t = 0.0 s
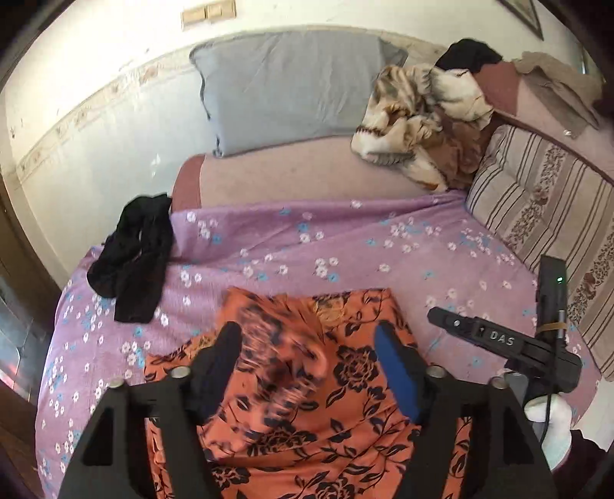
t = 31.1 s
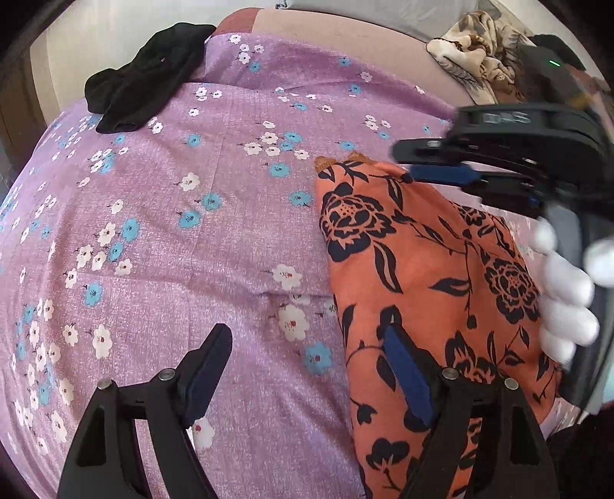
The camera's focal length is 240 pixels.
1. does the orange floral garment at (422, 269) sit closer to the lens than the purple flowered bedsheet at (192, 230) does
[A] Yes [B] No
A
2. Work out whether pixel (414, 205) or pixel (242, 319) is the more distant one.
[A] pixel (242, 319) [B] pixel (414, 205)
B
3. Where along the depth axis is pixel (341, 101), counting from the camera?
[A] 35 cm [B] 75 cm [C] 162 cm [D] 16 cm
A
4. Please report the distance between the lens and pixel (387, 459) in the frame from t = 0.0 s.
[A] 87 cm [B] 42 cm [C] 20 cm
C
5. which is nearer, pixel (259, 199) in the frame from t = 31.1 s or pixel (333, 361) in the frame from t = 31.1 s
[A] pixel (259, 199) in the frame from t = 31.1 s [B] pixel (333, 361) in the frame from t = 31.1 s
B
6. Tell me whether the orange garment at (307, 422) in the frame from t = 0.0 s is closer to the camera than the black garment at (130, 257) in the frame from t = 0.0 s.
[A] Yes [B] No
A
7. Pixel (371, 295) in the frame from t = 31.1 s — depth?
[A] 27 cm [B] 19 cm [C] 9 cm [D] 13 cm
D
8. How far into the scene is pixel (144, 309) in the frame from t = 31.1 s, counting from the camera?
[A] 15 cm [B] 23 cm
A
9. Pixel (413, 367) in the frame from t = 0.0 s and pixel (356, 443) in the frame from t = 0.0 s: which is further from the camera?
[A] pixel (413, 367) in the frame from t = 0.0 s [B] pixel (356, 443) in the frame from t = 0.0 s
B
